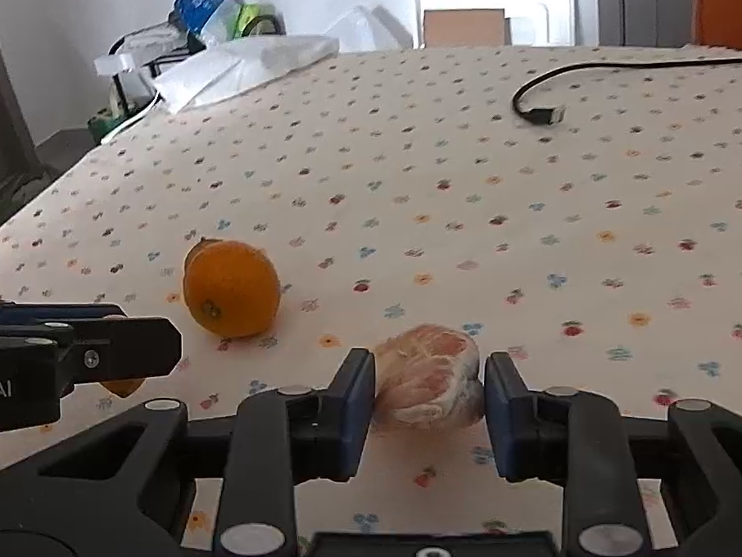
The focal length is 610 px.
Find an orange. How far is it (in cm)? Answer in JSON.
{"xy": [232, 284], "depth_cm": 22.4}
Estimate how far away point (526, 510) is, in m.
0.162
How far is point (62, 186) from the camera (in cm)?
39.8
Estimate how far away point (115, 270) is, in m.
0.295
